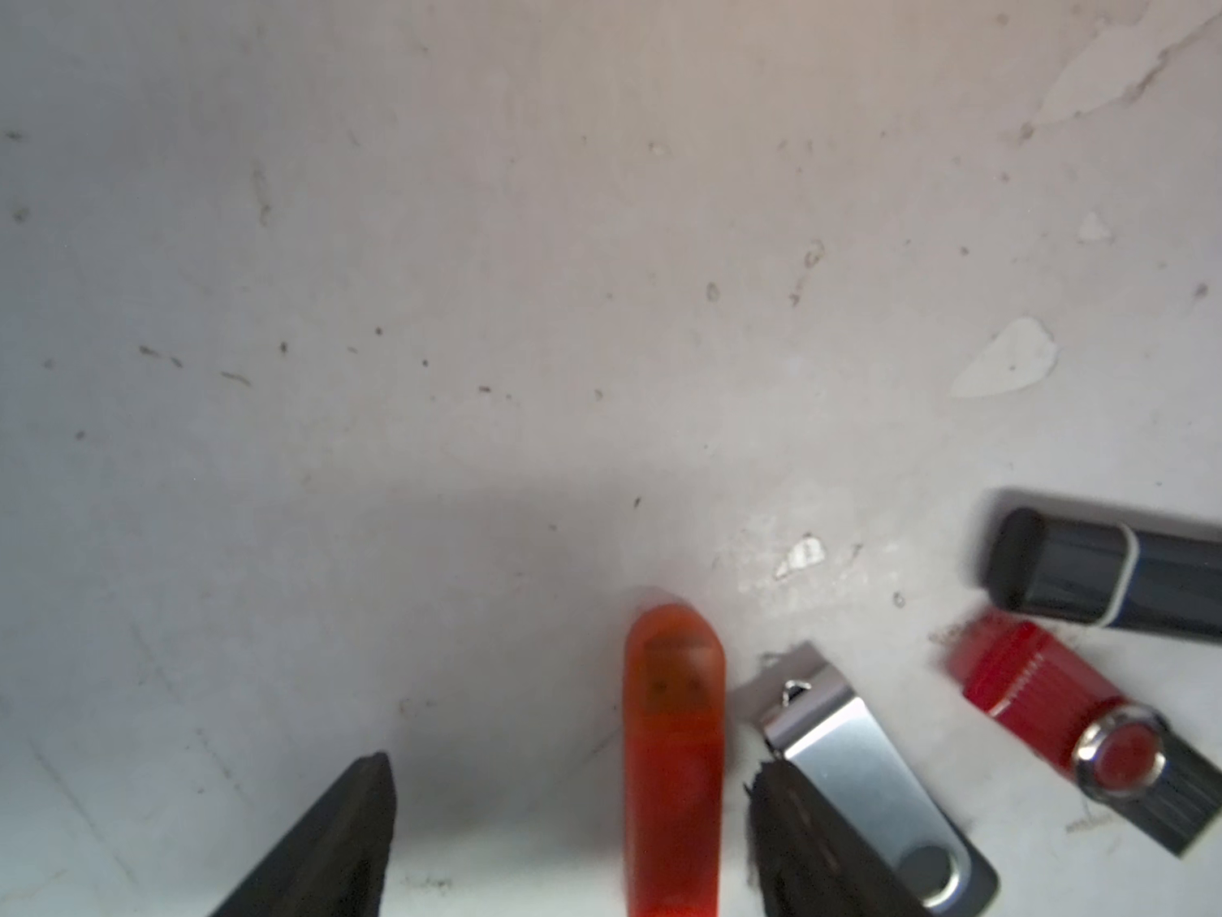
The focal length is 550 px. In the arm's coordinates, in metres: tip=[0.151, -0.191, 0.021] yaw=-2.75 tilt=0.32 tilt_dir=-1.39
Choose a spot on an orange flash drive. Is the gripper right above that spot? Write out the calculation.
Orange flash drive: at (675, 776)
Where the gripper would land: (581, 759)
Error right in the image ≈ 0.015 m
Error up in the image ≈ 0.005 m (measured parallel to the ground, though from here the point appears below the landing spot)
Image right, in the arm's axes = (cos(yaw), sin(yaw)) = (cos(-2.75), sin(-2.75)) = (-0.924, -0.382)
Image up, in the arm's axes = (-sin(yaw), cos(yaw)) = (0.382, -0.924)
Move = error right × image right + error up × image up = 0.015 × (-0.924, -0.382) + 0.005 × (0.382, -0.924) = (-0.012, -0.010) m
Goal = tip + move = (0.151, -0.191) + (-0.012, -0.010) = (0.139, -0.201) m
Length of the move = √((-0.012)² + (-0.010)²) = 0.016 m
Lined up (within 0.02 m)? 0.016 < 0.02, so yes
